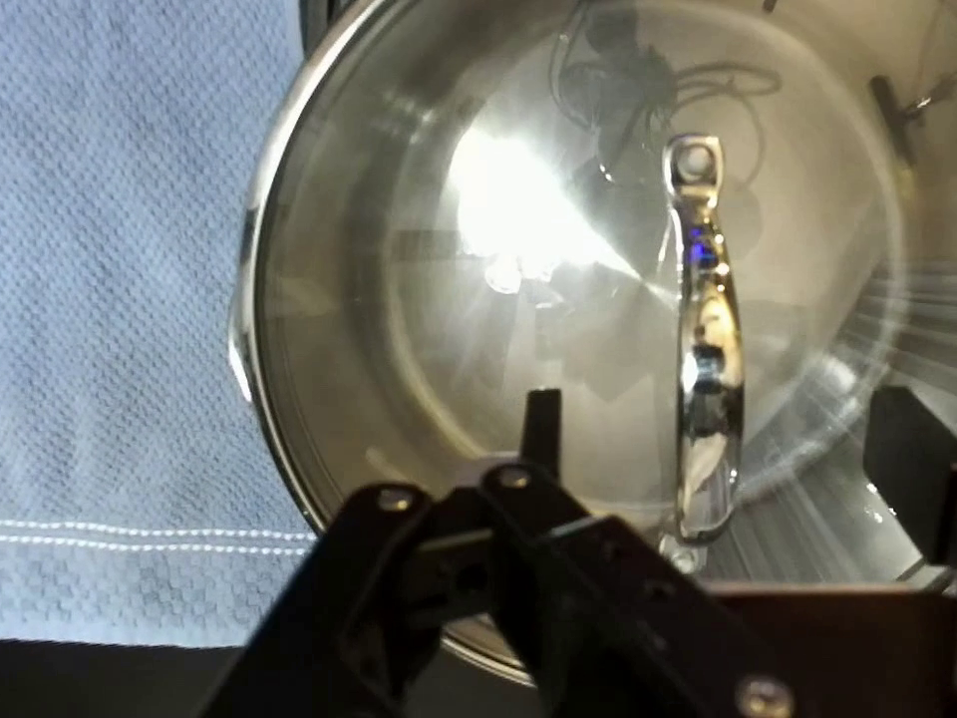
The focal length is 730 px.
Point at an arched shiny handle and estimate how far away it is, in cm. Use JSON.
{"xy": [709, 345], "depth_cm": 16.0}
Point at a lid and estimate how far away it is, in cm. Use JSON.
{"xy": [466, 235], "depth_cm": 31.5}
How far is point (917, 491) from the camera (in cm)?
14.1
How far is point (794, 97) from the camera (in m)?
0.295
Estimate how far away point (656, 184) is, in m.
0.309
